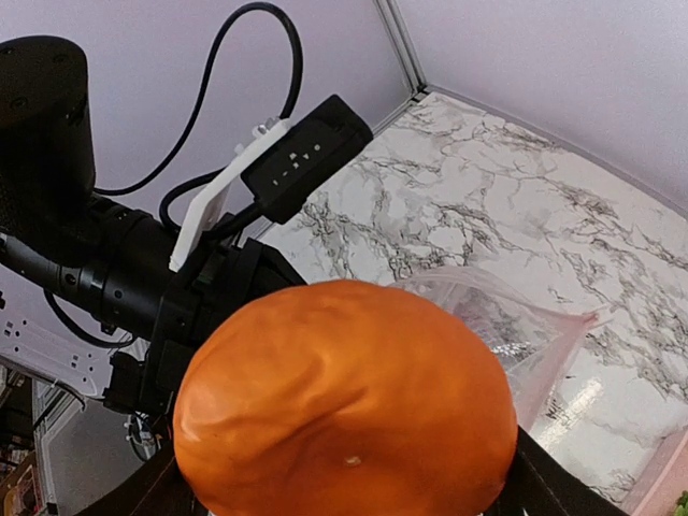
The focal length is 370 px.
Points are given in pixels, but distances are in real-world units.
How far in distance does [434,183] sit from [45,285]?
0.528 m

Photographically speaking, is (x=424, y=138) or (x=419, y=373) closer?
(x=419, y=373)

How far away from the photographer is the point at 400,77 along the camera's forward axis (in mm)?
712

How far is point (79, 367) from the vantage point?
0.390 m

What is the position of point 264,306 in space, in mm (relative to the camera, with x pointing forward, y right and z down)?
(74, -14, 11)

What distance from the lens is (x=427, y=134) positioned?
0.625 metres

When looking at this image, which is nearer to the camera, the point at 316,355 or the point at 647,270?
the point at 316,355

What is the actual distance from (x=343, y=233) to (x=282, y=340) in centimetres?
52.4

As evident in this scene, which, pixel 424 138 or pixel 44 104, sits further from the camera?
pixel 424 138

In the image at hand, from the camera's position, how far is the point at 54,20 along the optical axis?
1.118 ft

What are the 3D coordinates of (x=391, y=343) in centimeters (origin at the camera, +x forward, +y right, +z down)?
(6.5, 1.0, 1.6)

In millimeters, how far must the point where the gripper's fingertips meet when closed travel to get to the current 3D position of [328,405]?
42

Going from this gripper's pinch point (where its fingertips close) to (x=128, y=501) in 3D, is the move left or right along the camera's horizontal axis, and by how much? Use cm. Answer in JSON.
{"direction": "left", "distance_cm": 4.1}

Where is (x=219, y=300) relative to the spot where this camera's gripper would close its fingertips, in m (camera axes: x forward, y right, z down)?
(0.042, -0.045, -0.035)

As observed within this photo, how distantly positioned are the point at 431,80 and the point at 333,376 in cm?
78.1

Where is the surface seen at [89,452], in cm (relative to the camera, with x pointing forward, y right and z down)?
(57.7, -50.8, 40.8)

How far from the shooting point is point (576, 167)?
45.9 cm

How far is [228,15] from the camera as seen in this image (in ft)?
1.575

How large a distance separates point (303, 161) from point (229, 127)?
1.671ft

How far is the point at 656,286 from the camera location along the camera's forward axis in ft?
1.081

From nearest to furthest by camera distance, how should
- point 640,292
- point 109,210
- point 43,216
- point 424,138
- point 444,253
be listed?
point 43,216
point 109,210
point 640,292
point 444,253
point 424,138

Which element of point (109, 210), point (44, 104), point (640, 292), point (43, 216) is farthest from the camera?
point (640, 292)

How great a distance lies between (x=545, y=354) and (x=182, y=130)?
599 mm

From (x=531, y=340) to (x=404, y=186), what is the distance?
1.035 ft

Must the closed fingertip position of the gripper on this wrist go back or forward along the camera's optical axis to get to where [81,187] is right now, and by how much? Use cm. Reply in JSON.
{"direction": "forward", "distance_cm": 2.9}

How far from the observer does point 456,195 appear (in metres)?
0.530

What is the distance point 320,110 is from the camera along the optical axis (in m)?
0.133
